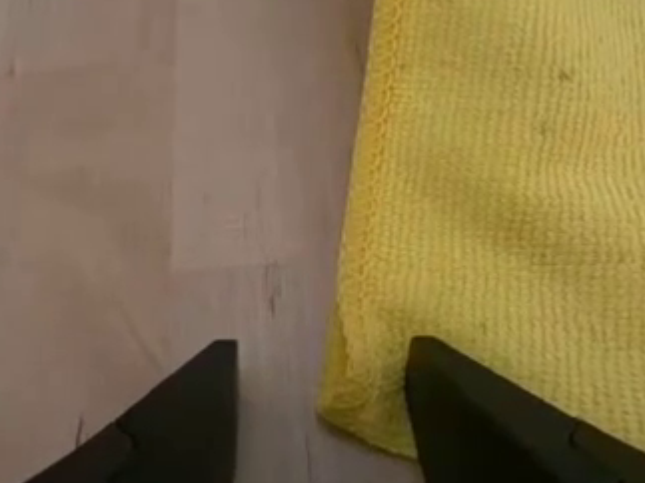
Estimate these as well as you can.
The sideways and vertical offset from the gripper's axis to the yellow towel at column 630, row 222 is five centimetres to the right and two centimetres up.
